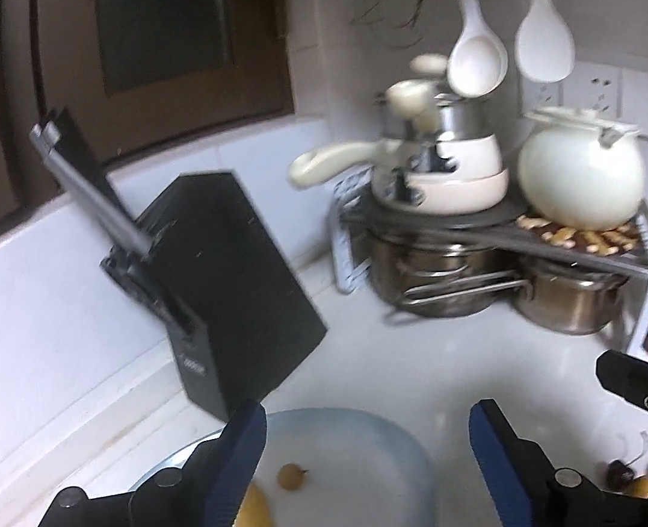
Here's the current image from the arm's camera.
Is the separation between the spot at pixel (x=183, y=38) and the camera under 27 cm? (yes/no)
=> no
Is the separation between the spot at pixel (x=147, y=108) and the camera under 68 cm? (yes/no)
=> yes
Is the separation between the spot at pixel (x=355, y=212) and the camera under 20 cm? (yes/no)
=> no
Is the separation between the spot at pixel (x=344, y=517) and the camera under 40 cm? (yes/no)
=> yes
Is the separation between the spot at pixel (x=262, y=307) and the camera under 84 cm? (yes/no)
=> yes
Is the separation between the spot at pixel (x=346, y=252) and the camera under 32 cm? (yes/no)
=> no
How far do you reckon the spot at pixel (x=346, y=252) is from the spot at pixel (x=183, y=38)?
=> approximately 37 cm
